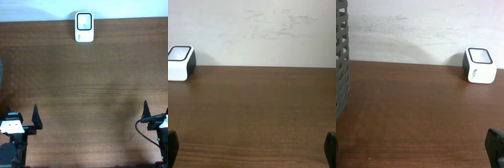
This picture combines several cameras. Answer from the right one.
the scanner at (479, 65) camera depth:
48.8 centimeters
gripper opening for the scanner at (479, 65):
11.1 centimeters
